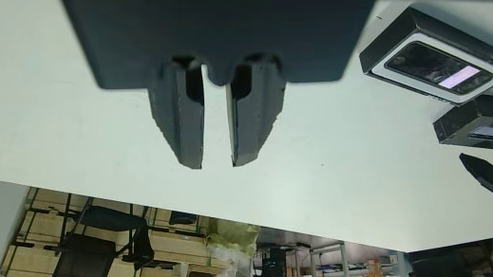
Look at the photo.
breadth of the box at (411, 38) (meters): 0.054
